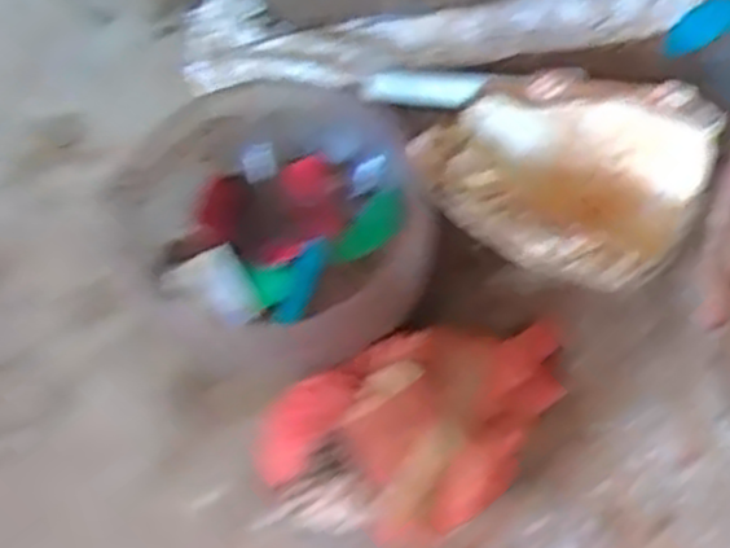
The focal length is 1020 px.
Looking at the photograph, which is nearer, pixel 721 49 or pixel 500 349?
pixel 500 349

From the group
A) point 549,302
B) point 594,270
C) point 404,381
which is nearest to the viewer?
point 404,381

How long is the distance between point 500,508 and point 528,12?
0.50m

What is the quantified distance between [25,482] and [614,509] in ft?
1.51

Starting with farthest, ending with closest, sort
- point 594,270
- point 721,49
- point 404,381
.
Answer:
point 721,49 → point 594,270 → point 404,381

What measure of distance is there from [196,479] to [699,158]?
48.0 cm

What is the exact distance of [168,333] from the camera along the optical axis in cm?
85.2

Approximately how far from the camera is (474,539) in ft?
2.50

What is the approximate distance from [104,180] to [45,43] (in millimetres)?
218

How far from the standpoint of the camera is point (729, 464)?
766 mm

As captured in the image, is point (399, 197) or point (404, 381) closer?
point (404, 381)

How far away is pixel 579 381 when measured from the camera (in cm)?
81.9

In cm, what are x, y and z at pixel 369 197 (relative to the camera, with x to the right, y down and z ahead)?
(0.4, -6.8, 90.1)

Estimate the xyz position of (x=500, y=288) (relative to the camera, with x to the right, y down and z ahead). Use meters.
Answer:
(0.114, 0.012, 0.857)

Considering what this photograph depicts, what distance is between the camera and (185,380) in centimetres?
83.6

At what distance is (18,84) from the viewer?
40.97 inches

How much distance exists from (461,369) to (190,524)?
0.25 metres

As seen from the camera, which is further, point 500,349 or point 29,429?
point 29,429

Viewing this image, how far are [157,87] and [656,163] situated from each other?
48.9cm

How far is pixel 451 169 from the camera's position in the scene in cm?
84.9

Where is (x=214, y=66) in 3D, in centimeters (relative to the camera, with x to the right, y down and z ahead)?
(-14.9, -20.6, 100.9)

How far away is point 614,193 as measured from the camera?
0.88m

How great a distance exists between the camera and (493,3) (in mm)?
1022
